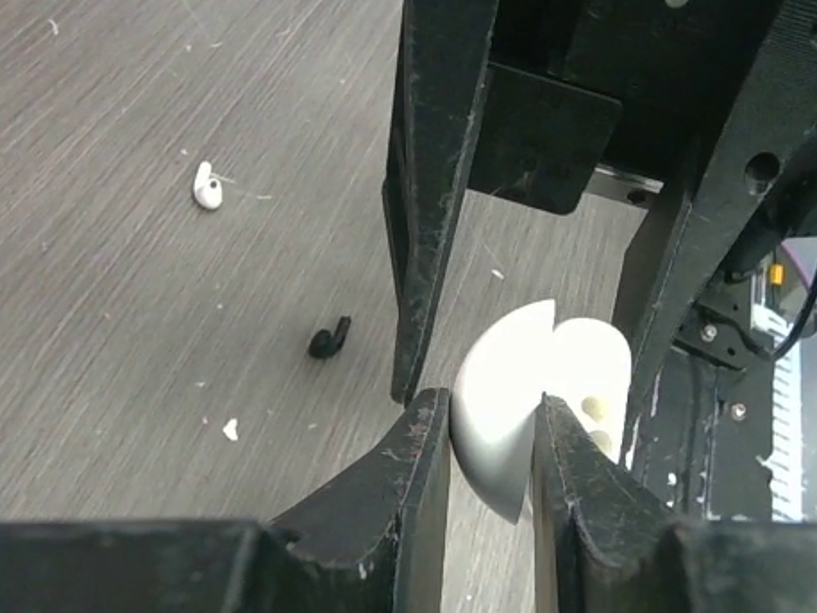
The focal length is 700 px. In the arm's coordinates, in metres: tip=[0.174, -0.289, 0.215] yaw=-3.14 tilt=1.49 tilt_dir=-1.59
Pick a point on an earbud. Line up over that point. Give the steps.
Earbud: at (204, 184)
Where the gripper would land: (485, 406)
Error right in the picture ≈ -0.102 m
Error up in the picture ≈ 0.208 m
Picture right, in the arm's axes = (cos(yaw), sin(yaw)) = (cos(-3.14), sin(-3.14)) = (-1.000, -0.002)
Picture up, in the arm's axes = (-sin(yaw), cos(yaw)) = (0.002, -1.000)
Move = error right × picture right + error up × picture up = -0.102 × (-1.000, -0.002) + 0.208 × (0.002, -1.000) = (0.102, -0.208) m
Target = tip + move = (0.174, -0.289) + (0.102, -0.208) = (0.276, -0.497) m
Length of the move = √(0.102² + (-0.208)²) = 0.232 m
Already lined up (within 0.02 m)? 0.232 ≥ 0.02, so no
